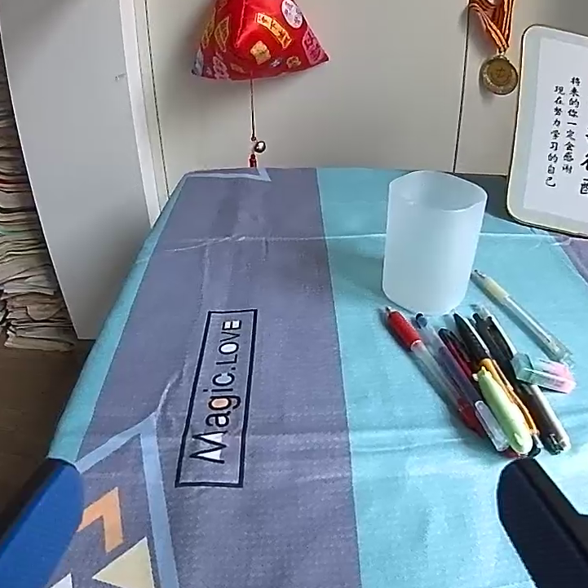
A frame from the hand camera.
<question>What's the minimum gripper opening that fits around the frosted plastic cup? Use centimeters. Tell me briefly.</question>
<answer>7.1 cm</answer>
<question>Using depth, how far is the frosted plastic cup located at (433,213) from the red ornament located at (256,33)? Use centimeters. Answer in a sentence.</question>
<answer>I get 41.4 cm.</answer>
